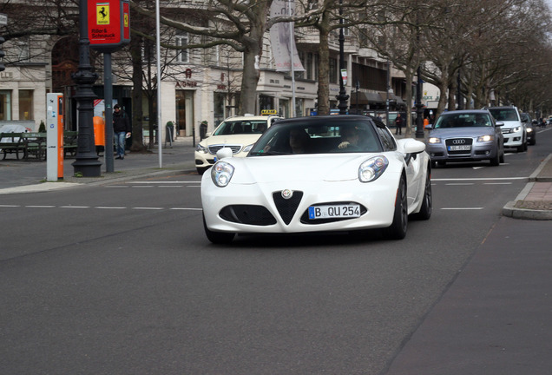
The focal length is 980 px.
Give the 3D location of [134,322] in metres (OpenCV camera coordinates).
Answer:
(-0.91, 0.86, 6.30)

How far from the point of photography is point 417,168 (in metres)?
11.6

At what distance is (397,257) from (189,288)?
2.28 metres

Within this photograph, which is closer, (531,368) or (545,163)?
(531,368)

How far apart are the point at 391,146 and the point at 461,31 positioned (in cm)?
5032

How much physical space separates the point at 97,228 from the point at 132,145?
27.5 m

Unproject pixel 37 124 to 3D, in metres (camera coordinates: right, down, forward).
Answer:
(-12.96, -3.42, 53.56)

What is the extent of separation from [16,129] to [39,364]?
115ft

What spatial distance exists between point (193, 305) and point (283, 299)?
66 cm

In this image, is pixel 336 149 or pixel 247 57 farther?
pixel 247 57

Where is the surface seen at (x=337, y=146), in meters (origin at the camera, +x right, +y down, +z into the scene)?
(0.66, -0.45, 10.70)

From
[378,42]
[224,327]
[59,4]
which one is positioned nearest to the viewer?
[224,327]

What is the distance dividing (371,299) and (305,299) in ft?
1.53

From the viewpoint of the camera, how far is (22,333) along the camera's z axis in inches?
238

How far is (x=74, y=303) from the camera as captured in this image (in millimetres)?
7031

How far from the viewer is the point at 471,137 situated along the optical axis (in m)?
25.3

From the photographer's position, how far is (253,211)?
9.61 metres

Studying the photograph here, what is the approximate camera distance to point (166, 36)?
153 ft

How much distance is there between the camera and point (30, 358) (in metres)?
5.40

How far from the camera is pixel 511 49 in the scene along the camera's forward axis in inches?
3098

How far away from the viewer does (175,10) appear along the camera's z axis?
4162cm

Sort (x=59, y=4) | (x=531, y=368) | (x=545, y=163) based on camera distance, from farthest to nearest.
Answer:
(x=59, y=4) → (x=545, y=163) → (x=531, y=368)
